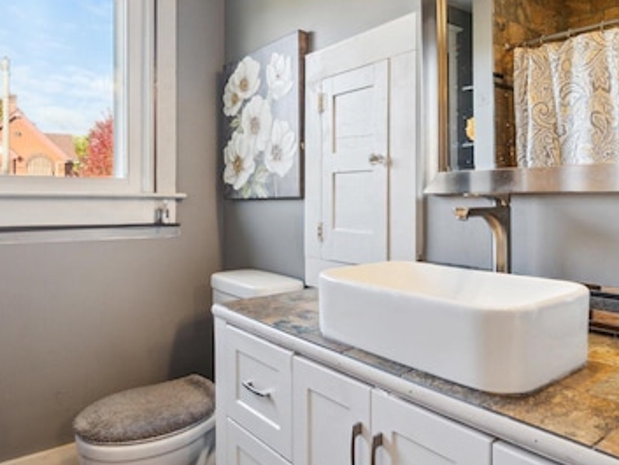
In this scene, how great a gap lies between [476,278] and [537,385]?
1.31 feet

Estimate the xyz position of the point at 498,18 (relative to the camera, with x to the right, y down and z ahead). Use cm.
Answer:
(48, -54, 114)

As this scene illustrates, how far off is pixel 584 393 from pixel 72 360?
75.3 inches

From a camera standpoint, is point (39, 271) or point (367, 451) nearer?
point (367, 451)

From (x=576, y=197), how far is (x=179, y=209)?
5.53 ft

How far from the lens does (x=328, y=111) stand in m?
1.67

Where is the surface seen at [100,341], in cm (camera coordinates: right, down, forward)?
(-84, 43, 210)

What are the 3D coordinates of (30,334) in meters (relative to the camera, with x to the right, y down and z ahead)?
(-1.04, 0.37, 1.97)

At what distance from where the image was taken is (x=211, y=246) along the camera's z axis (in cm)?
234

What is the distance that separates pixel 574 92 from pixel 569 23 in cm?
15

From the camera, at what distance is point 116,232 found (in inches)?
83.0

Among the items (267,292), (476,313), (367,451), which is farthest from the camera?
(267,292)

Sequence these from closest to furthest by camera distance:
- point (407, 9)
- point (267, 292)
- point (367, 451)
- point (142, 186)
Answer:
point (367, 451) < point (407, 9) < point (267, 292) < point (142, 186)

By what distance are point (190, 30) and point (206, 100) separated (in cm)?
32

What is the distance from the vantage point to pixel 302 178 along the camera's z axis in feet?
5.97

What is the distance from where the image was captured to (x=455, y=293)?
113cm

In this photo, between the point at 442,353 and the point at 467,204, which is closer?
the point at 442,353

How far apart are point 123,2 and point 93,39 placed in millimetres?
207

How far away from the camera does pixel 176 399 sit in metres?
1.75

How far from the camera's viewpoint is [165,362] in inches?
88.2

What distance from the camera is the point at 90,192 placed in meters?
2.08

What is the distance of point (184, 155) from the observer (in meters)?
2.26

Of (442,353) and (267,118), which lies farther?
(267,118)
